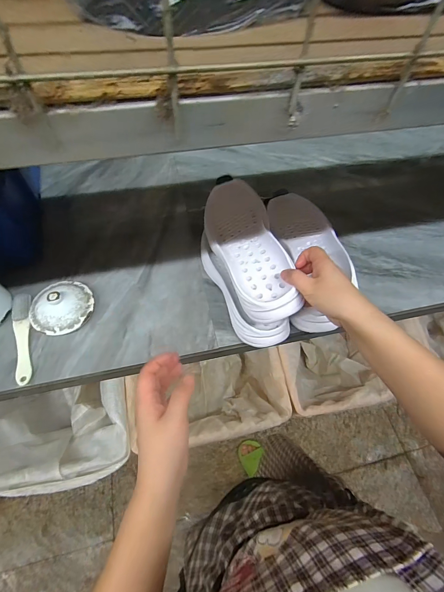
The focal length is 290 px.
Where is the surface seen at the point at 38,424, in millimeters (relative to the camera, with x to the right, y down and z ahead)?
(-637, 446, 1019)

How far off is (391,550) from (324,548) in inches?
1.76

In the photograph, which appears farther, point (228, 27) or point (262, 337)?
point (262, 337)

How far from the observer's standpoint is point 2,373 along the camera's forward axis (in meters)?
0.454

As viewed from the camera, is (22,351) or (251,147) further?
(251,147)

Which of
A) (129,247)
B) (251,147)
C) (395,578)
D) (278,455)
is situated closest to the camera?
(395,578)

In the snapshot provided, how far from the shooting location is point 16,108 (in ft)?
0.463

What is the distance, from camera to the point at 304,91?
16.9 centimetres

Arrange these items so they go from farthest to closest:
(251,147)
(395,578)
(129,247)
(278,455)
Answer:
(251,147) → (278,455) → (129,247) → (395,578)

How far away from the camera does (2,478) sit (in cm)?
75.6

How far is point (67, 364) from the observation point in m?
0.470

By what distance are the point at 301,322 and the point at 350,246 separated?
23.6 centimetres

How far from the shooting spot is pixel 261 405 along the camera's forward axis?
92.7 centimetres

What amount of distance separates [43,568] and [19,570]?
79 millimetres

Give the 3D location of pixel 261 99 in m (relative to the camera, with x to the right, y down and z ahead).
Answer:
(0.022, -0.112, 0.167)

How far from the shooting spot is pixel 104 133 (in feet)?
0.538

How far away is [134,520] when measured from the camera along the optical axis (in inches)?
10.73

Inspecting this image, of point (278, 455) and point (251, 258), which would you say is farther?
point (278, 455)

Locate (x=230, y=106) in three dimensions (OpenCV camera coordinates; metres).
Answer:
(0.005, -0.107, 0.167)

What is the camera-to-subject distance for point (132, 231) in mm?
620

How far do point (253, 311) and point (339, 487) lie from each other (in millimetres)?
298

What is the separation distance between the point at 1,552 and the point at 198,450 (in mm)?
784

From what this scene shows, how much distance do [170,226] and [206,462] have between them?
100.2 cm
